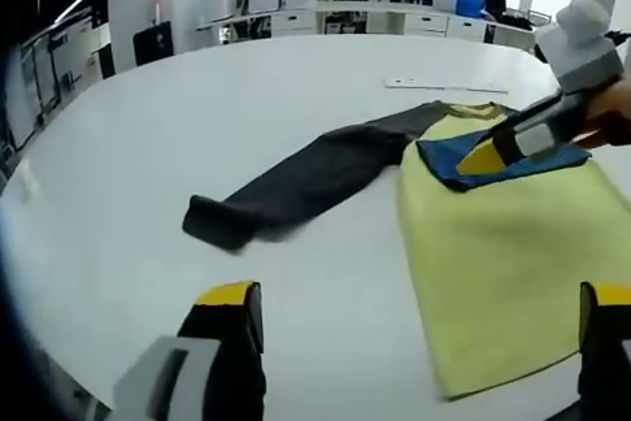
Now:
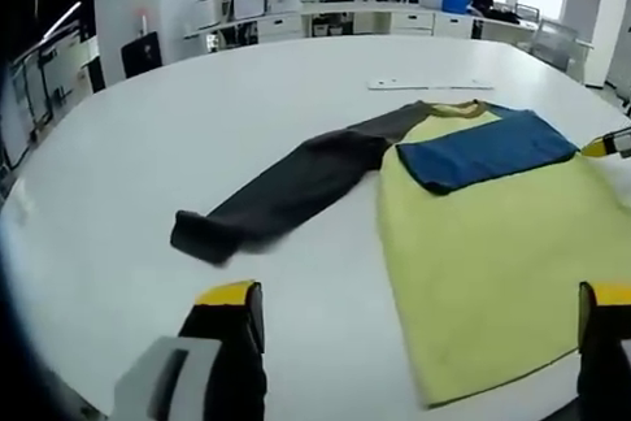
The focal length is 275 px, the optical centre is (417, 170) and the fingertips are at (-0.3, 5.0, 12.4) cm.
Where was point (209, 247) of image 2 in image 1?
[224, 233]
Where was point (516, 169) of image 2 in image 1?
[532, 171]
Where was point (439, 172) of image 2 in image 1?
[458, 169]
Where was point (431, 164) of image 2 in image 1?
[450, 162]
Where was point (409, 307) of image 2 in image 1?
[429, 301]
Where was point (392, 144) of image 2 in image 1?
[412, 141]
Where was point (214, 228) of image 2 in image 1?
[230, 213]
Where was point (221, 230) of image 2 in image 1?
[237, 216]
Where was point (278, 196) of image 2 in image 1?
[297, 186]
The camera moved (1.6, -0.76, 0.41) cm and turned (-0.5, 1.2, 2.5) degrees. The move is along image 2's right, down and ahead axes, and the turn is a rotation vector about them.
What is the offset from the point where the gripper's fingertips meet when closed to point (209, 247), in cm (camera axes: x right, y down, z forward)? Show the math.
Match in image 1: (224, 233)
Lens distortion: too large to triangulate
Depth ≈ 20.7 cm
Right of the camera ≈ -20.7 cm
Down from the camera ≈ 7.7 cm
From the fingertips = (right, down, depth) - fingertips = (-20.7, 7.7, 20.7) - (-0.3, 5.0, 12.4) = (-20.4, 2.7, 8.3) cm
Would the fingertips close on that exact spot? no
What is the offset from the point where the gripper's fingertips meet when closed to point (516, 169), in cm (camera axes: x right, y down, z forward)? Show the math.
Match in image 1: (532, 171)
Lens distortion: small
With the camera's turn undone = (532, 171) rotated by (0.5, -1.2, -2.5) degrees = (525, 164)
Disparity in x = 525 - 516 = 9 px, too small to triangulate
Depth ≈ 35.1 cm
Right of the camera ≈ 13.2 cm
Down from the camera ≈ -0.1 cm
From the fingertips = (right, down, depth) - fingertips = (13.2, -0.1, 35.1) - (-0.3, 5.0, 12.4) = (13.5, -5.1, 22.7) cm
Would the fingertips close on that exact spot? no
